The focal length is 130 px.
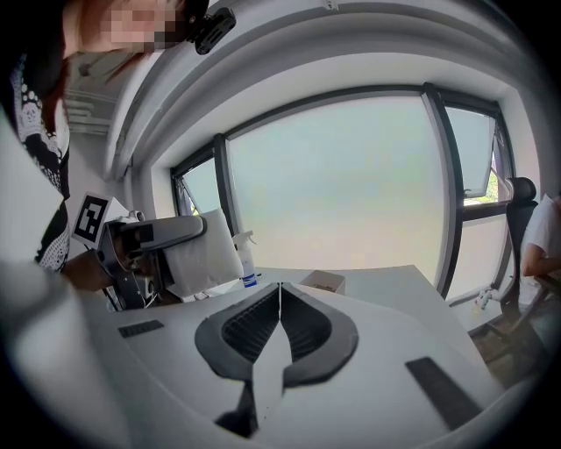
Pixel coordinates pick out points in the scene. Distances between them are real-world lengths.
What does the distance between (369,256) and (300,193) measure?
64.7cm

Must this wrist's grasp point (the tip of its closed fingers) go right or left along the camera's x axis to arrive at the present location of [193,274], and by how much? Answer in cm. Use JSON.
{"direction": "left", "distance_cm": 10.3}

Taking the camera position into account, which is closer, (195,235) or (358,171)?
(195,235)

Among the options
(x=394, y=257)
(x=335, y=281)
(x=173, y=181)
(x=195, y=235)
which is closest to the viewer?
(x=195, y=235)

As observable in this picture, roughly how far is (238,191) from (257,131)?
516 millimetres

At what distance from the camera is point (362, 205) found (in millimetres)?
763

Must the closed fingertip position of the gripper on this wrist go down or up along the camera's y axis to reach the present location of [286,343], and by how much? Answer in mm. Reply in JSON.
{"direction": "down", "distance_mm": 247}

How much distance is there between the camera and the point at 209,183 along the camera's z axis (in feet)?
3.962

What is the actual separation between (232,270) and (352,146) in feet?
3.038

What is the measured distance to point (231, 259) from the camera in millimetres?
164

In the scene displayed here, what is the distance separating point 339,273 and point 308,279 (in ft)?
0.599

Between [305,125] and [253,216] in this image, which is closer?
[305,125]

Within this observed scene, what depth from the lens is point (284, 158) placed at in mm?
890

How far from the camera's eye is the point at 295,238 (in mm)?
971

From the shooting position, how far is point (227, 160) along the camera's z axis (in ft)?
3.320

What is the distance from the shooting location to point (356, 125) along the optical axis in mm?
674

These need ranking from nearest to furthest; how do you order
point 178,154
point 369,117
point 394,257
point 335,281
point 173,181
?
point 335,281, point 369,117, point 394,257, point 178,154, point 173,181

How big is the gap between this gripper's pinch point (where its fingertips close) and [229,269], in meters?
0.080

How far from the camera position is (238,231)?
3.589 feet

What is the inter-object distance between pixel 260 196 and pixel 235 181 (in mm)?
286

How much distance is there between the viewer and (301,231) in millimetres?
945

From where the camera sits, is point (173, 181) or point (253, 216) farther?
point (173, 181)

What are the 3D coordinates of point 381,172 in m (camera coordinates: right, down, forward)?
(0.618, -0.306, 0.678)

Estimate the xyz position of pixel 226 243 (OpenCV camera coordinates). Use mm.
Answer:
(-71, 28, 163)

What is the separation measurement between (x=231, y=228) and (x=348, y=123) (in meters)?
1.140

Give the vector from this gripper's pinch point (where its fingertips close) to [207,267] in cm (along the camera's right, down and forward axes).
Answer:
(-8.6, 0.5, 4.2)

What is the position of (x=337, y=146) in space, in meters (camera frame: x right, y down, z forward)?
(0.356, -0.481, 0.750)
